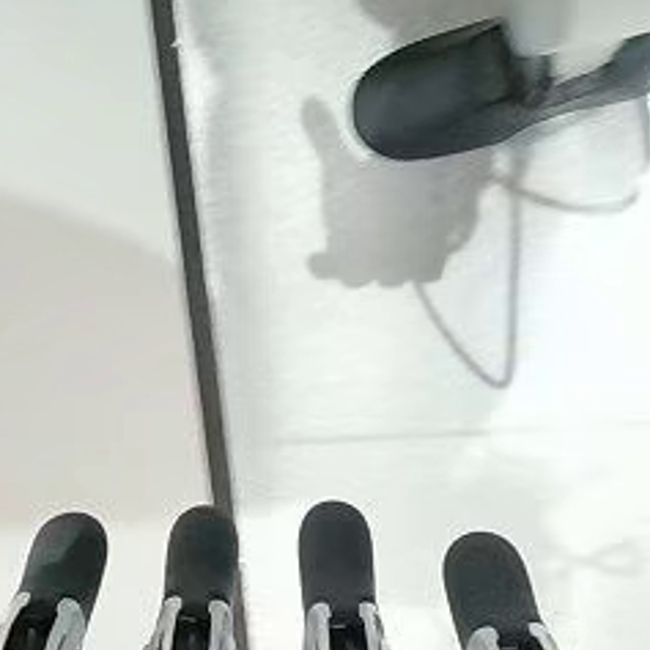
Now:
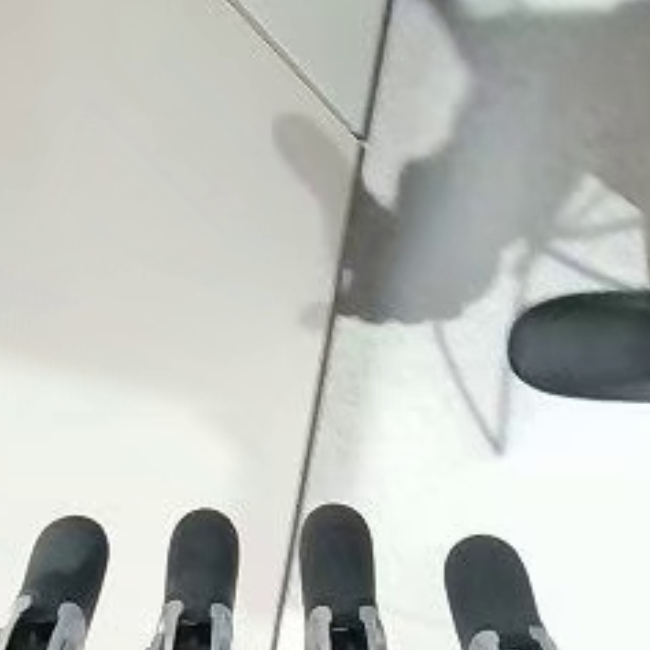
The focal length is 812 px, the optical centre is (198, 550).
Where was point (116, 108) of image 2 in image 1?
out of view
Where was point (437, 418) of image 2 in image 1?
[307, 232]
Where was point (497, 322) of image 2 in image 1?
[333, 118]
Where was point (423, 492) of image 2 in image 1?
[317, 309]
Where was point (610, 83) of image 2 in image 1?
out of view
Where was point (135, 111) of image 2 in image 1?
out of view
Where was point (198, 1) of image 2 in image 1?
out of view
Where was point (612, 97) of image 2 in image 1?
out of view
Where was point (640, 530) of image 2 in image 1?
[527, 273]
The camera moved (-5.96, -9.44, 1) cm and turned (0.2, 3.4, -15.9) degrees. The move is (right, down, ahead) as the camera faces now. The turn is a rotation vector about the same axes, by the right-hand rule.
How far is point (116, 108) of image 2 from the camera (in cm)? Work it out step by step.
Match in image 1: out of view, so can't triangulate
Depth by eye ≈ 24.1 cm
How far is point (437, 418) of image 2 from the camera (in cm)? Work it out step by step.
Match in image 1: (307, 232)
Lens distortion: small
Without the rotation = (307, 232) rotated by (-0.2, -3.4, 15.9) degrees = (340, 273)
Shift in y = 273 − 418 = -145 px
Pixels from centre = 273 − 550 = -277 px
Depth = (focal length × move down − pixels from centre × move ahead) / shift = (812 × (-9.44) − (-277) × 1) / (-145) = (-7665.28 − (-277)) / (-145) = -7388.28 / (-145) = 51.0 cm
